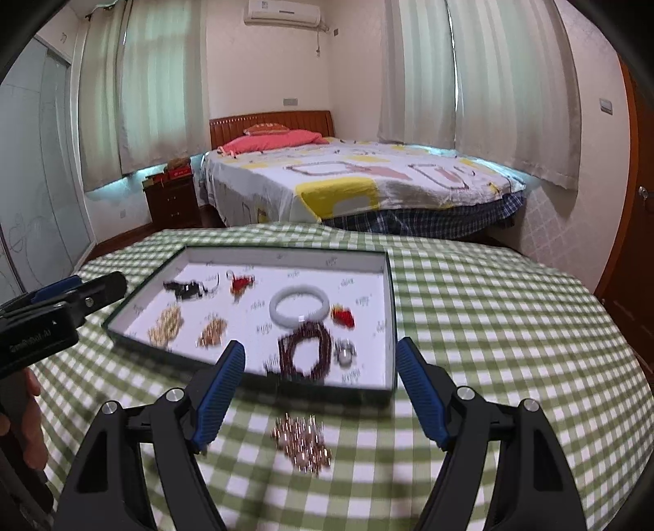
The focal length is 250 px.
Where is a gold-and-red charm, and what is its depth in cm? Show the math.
Position in the image: (341, 316)
Edges: (330, 311), (354, 320)
Span in pixels = sqrt((354 - 330)**2 + (320 - 311)**2) = 26 px
Actual span ~ 2.7 cm
Depth = focal length * actual span / span in pixels = 250 * 2.7 / 26 = 26.0 cm
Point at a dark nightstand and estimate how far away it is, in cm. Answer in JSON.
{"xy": [173, 207], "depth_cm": 180.3}
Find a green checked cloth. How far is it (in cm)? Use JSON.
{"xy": [514, 329], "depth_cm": 23.1}
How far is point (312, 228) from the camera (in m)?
0.504
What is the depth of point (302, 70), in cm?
202.9
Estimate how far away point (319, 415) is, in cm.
17.8
